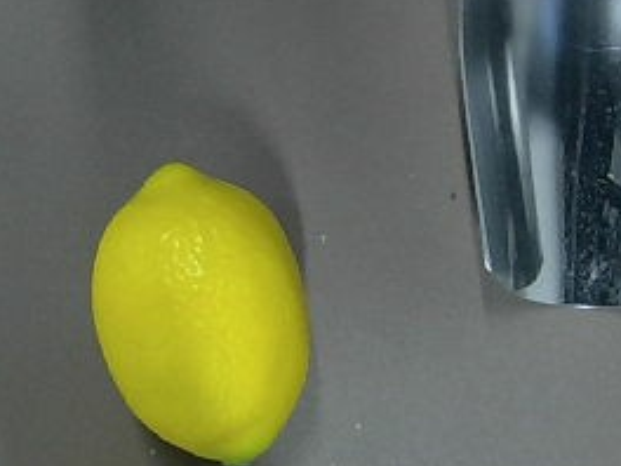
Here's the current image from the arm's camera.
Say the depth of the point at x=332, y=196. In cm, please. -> About 37.0 cm.
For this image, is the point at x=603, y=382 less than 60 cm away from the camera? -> Yes.
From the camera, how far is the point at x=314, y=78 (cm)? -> About 36.6 cm.
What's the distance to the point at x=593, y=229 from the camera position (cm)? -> About 34.6 cm.
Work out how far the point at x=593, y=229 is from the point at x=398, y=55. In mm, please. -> About 85 mm.
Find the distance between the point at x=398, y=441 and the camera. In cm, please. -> About 37.6 cm.
